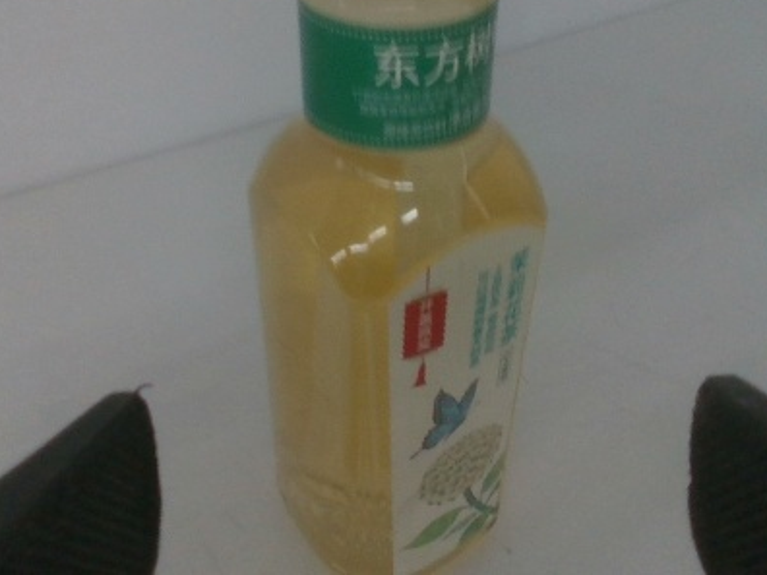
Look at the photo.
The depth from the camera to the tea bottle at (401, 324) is 7.4 inches.
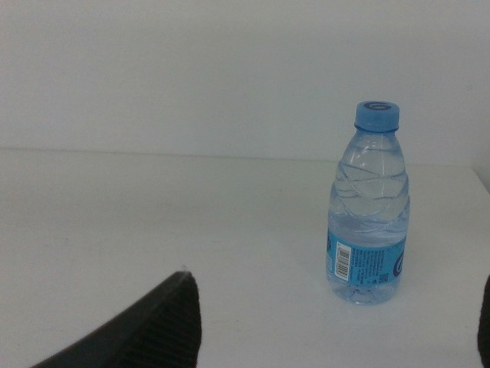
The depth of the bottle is 13.7 inches.
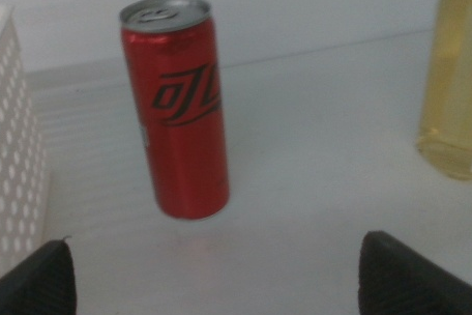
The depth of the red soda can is 10.8 inches.
